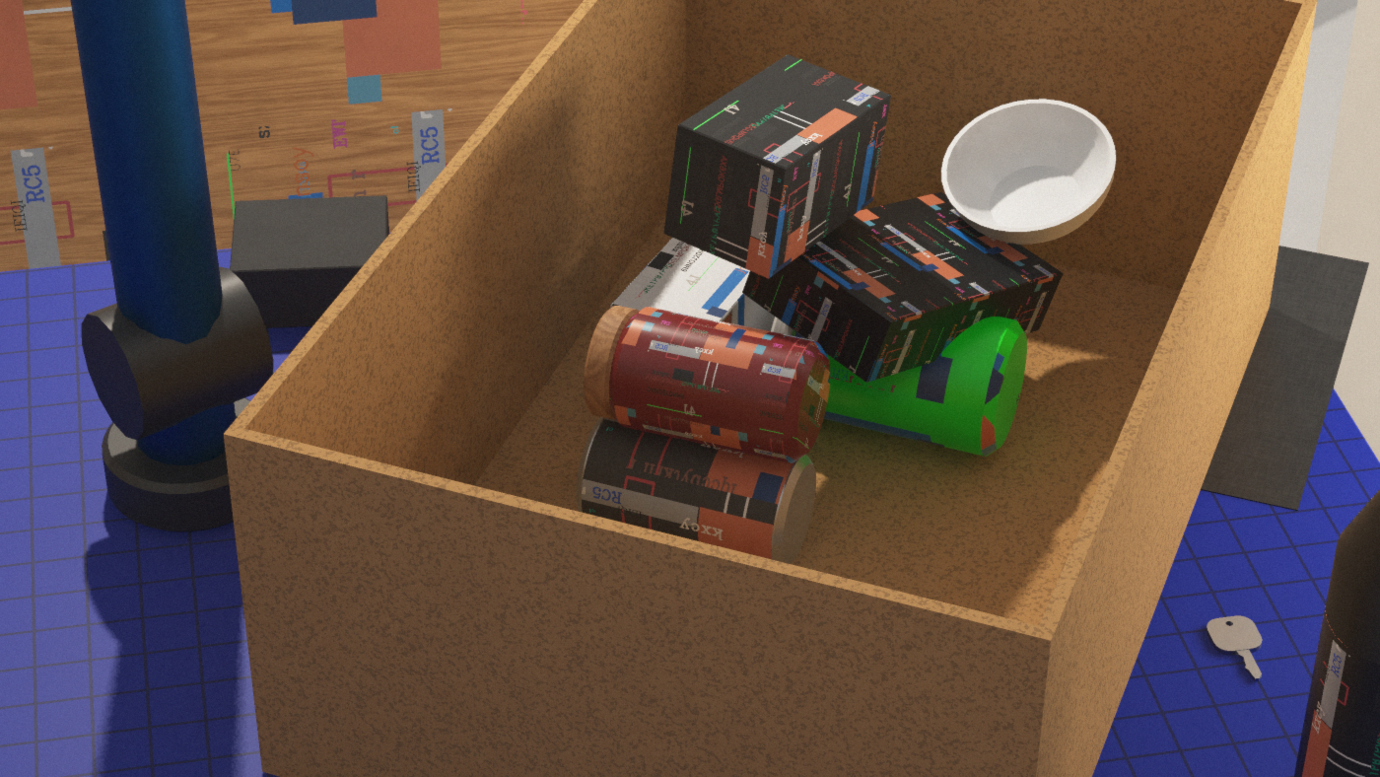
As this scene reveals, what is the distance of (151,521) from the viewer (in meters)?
1.632

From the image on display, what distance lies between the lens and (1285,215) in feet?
11.028

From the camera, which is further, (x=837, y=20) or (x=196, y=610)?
(x=837, y=20)

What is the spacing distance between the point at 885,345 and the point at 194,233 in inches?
15.04

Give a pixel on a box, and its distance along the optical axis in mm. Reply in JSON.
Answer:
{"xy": [304, 251], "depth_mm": 1785}

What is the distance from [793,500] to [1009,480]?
163mm

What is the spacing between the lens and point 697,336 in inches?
61.38

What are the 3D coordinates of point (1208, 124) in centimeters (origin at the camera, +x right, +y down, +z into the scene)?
(31.6, -16.1, 175.4)

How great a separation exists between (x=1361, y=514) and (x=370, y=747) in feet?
1.635

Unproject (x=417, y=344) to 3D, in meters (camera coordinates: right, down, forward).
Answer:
(-0.145, -0.023, 1.536)

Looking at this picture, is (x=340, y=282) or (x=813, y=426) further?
(x=340, y=282)

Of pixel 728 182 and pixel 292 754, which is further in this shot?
pixel 728 182

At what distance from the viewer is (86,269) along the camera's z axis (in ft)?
6.058

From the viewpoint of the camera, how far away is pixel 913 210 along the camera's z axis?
171.8 cm

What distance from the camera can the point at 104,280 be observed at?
6.027 ft

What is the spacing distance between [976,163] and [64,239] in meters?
0.808

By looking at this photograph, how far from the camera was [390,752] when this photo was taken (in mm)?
1438

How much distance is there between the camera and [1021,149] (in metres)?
1.757

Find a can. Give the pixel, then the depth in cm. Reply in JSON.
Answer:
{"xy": [697, 491], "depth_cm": 157.8}
